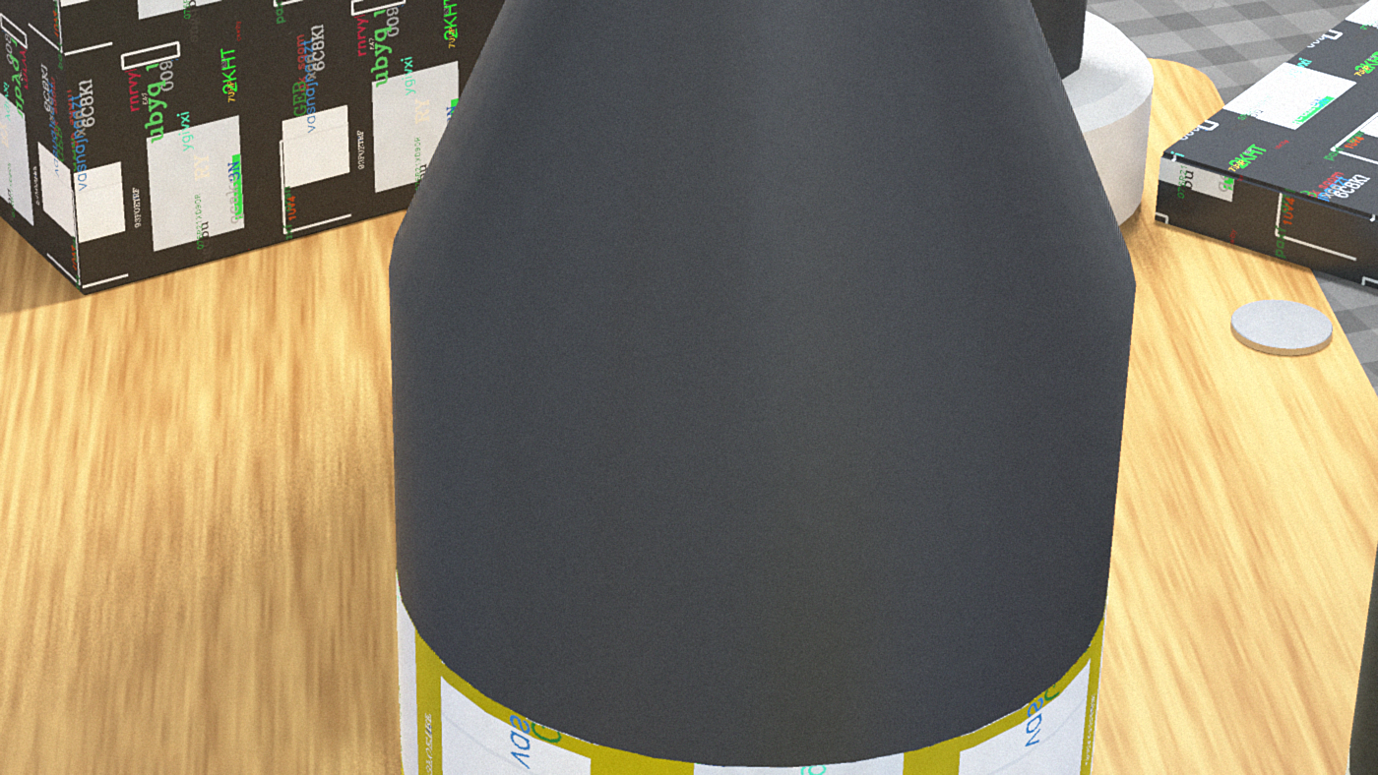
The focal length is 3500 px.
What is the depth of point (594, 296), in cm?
32.7
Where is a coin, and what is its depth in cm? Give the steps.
Pixel: (1281, 327)
Endpoints: (1230, 327), (1332, 327)
Size in pixels = 1332 - 1230 = 102 px
Real size ~ 2.1 cm
Distance = focal length * real size / size in pixels = 3500 * 2.1 / 102 = 72.1 cm
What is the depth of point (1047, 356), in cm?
33.4
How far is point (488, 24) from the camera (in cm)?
76.6
